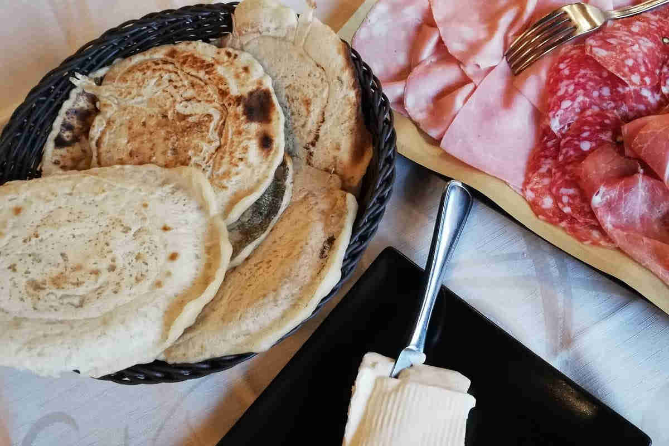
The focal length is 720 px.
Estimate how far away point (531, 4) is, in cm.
46.6
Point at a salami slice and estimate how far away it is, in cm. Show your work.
Location: (547, 199)
Edges: (534, 150), (586, 243)
Size in the image = sqrt((586 - 534)^2 + (243 - 150)^2) = 107 px
Physical size: about 6.6 cm
Distance from the camera = focal length * physical size / size in the image = 720 * 6.6 / 107 = 44.4 cm
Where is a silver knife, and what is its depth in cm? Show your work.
Location: (437, 267)
Edges: (395, 377), (461, 183)
Size in the image = sqrt((461 - 395)^2 + (377 - 183)^2) = 205 px
Physical size: about 12.4 cm
Distance from the camera = focal length * physical size / size in the image = 720 * 12.4 / 205 = 43.6 cm
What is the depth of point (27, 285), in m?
0.38
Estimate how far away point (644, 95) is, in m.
0.45
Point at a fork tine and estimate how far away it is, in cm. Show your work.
Location: (543, 52)
Edges: (512, 71), (575, 32)
Size in the image = sqrt((575 - 512)^2 + (71 - 32)^2) = 74 px
Physical size: about 4.7 cm
Distance from the camera = focal length * physical size / size in the image = 720 * 4.7 / 74 = 45.7 cm
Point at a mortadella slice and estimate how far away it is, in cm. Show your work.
Location: (497, 130)
Edges: (494, 176), (499, 63)
Size in the image = sqrt((499 - 494)^2 + (176 - 63)^2) = 113 px
Physical size: about 7.2 cm
Distance from the camera = focal length * physical size / size in the image = 720 * 7.2 / 113 = 45.9 cm
